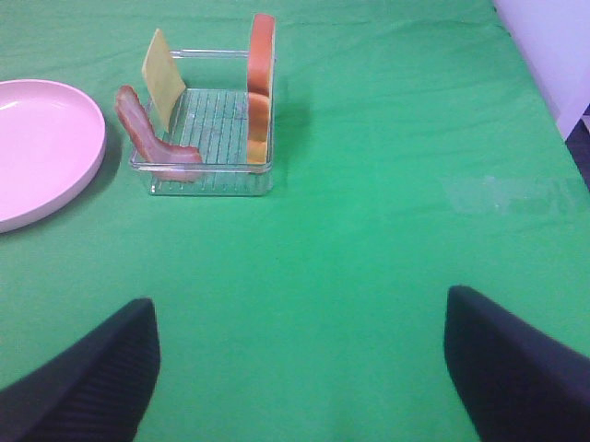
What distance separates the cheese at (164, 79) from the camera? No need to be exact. 51 cm
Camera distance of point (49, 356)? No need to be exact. 35 cm
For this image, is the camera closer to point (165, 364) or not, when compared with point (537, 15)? Yep
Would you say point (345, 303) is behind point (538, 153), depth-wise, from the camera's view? Nope
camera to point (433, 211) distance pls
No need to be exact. 45 cm
